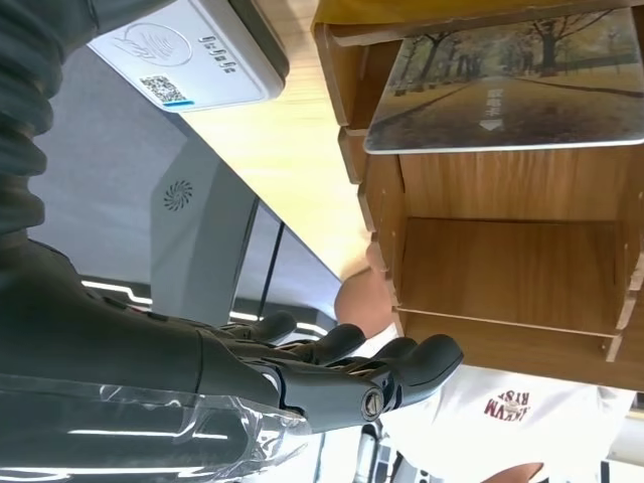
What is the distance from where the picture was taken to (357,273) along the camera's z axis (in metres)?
0.642

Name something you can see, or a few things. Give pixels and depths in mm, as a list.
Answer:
- tree-lined-avenue printed room key card [509,81]: 100 mm

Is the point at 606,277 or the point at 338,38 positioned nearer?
the point at 338,38

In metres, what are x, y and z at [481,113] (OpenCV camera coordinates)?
(0.036, -0.029, 0.096)

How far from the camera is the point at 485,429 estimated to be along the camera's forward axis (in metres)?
0.808

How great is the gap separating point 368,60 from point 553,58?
0.078m

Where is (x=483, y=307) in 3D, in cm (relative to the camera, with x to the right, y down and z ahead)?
(7.8, 3.2, 20.6)

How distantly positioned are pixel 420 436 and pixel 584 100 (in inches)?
33.16

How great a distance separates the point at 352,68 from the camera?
0.155 meters

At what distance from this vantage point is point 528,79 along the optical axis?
0.323 ft

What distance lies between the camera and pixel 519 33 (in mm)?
112

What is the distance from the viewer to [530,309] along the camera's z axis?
19.8 cm

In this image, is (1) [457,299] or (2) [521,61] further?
(1) [457,299]

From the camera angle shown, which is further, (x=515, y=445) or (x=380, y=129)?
(x=515, y=445)

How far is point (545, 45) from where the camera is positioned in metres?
0.105

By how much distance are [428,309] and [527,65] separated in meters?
0.137

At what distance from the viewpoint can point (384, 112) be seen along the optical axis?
4.21 inches

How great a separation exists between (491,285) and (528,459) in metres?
0.812
